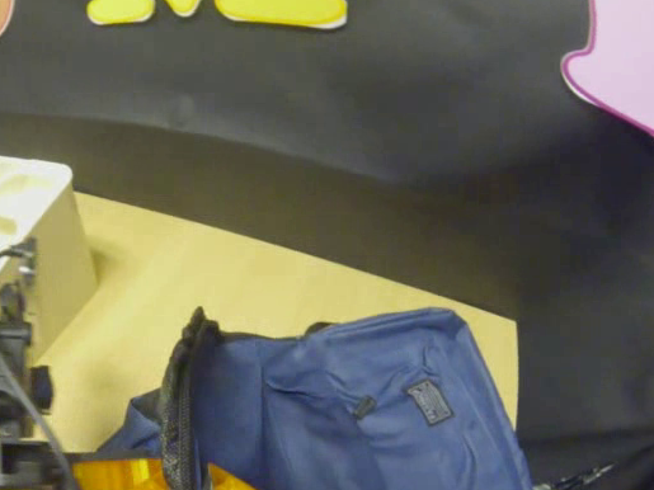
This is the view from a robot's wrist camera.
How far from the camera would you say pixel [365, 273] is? 0.608 metres.
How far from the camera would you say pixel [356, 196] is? 0.517 metres.
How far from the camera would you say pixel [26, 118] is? 0.582 metres.
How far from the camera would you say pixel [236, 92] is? 0.473 metres.
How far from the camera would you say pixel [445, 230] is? 0.502 metres.
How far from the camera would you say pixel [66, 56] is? 0.491 metres.
